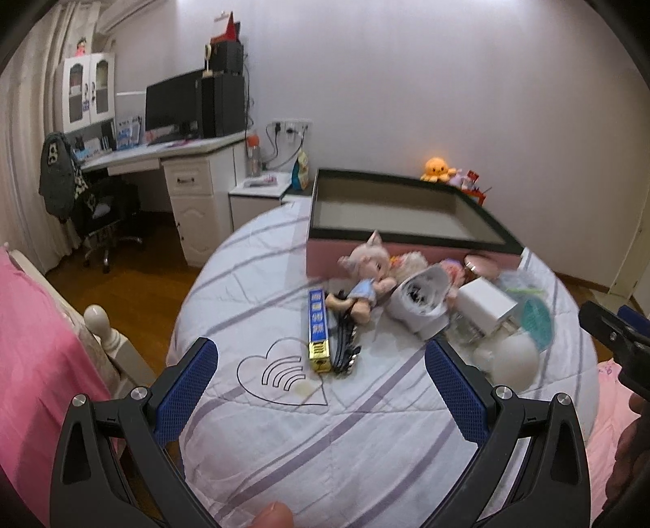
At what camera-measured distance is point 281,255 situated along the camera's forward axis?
29.8 centimetres

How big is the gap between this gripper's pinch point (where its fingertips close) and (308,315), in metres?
0.09

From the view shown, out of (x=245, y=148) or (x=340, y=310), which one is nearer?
(x=340, y=310)

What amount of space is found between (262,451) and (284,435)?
0.02m

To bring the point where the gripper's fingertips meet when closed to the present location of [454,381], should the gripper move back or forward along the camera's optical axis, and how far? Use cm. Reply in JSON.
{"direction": "back", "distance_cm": 5.3}

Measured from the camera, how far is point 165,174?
1.05 metres

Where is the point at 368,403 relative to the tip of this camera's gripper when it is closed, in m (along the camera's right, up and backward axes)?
(0.035, -0.061, -0.025)

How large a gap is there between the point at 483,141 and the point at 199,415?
1722 millimetres

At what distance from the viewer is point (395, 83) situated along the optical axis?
1.08 m

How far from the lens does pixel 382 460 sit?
0.12m

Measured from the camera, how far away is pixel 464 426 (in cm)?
6.3

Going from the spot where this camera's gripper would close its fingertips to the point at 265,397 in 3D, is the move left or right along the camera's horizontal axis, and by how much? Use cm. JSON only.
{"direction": "left", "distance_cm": 3.8}

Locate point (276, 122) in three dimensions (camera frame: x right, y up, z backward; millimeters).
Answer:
(-258, 881, -1331)

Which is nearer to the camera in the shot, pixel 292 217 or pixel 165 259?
pixel 292 217

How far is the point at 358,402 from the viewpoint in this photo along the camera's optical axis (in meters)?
0.16

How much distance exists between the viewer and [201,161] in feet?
3.29

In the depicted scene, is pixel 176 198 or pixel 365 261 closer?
pixel 365 261

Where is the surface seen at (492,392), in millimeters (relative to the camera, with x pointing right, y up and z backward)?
(59, -42, -62)

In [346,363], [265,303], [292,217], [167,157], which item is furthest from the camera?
[167,157]

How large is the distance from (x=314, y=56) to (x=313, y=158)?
25.88 inches

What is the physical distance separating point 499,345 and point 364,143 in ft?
4.68

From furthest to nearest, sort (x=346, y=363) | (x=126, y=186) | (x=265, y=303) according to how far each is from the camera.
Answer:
1. (x=126, y=186)
2. (x=265, y=303)
3. (x=346, y=363)

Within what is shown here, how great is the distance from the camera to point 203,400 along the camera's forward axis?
0.15 m

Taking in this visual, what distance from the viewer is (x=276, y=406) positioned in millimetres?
151

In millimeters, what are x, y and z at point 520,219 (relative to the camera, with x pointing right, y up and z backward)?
(1448, 342, -1347)

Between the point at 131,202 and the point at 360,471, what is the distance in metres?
1.96

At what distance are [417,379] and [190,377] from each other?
16.2 centimetres
